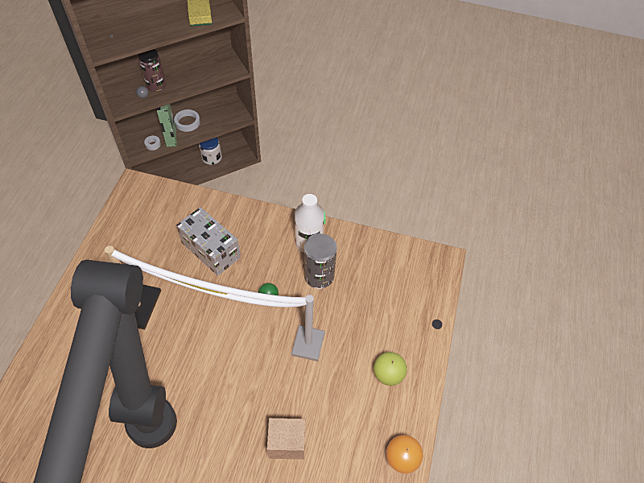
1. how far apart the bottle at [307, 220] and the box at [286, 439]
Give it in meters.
0.43 m
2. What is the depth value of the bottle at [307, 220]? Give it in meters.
1.23 m
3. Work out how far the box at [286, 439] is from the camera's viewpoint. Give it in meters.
1.04 m
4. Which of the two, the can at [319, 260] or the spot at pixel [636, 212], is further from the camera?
The spot at pixel [636, 212]
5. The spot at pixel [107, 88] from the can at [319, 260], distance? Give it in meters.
1.38 m
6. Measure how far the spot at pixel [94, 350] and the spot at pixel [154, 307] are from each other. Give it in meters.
0.48 m
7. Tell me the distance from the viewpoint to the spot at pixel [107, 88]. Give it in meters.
2.15 m
